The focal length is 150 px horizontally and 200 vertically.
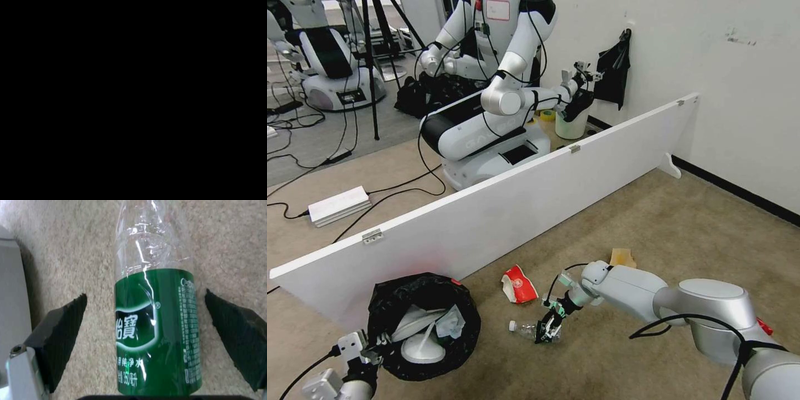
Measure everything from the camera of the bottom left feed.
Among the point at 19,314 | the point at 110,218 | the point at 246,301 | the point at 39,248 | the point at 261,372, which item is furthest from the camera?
the point at 39,248

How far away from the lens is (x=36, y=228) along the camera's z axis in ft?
1.020

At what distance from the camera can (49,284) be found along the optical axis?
271 millimetres

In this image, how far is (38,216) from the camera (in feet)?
1.013

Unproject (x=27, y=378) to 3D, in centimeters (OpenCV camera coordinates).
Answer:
(-4.4, 2.4, 6.1)

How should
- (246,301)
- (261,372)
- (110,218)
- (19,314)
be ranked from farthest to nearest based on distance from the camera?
(19,314)
(110,218)
(246,301)
(261,372)

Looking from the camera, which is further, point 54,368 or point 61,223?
point 61,223

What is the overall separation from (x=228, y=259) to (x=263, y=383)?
7.4 cm

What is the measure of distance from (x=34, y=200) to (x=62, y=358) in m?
0.345

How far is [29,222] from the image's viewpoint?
0.334 m

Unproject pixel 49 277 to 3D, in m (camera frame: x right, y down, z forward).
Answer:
(-0.155, -0.031, 0.272)

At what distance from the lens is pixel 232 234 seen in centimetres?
12.0

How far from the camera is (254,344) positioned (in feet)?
0.250

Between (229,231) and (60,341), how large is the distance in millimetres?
141

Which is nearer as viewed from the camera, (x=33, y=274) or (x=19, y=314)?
(x=19, y=314)

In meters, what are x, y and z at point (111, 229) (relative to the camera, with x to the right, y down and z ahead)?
(-0.028, -0.067, 0.189)

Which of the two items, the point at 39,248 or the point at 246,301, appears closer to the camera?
the point at 246,301

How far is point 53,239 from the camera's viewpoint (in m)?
0.270

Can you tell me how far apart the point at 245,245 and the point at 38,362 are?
151mm

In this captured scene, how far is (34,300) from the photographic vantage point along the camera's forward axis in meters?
0.299

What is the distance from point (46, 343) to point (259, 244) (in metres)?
0.151

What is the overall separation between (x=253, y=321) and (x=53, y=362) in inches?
4.32

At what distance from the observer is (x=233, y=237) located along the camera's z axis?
0.120 metres
